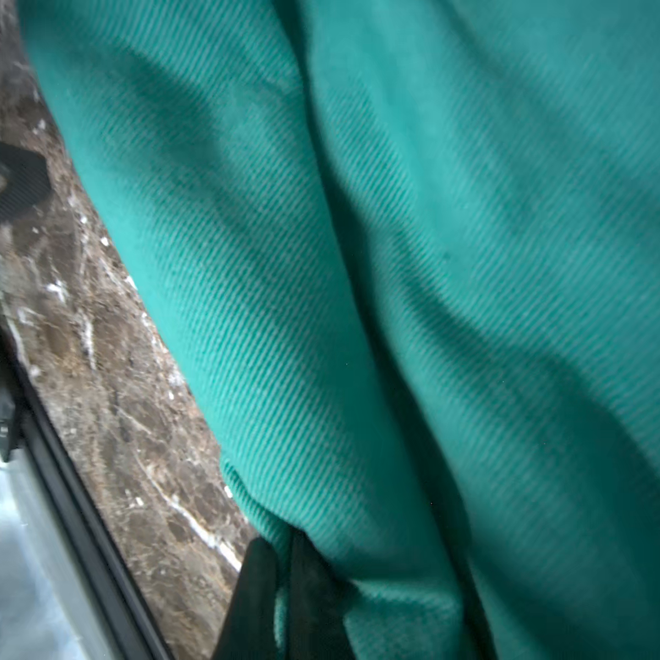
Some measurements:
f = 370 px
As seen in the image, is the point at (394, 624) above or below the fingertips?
below

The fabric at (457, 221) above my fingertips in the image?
yes

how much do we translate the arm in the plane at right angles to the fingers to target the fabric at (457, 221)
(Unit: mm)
32 mm right, 75 mm up

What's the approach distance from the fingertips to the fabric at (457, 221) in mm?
7 mm

